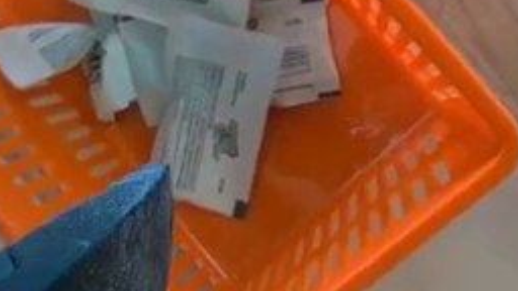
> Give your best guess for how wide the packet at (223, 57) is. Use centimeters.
3.0
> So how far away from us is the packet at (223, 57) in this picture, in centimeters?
19.3
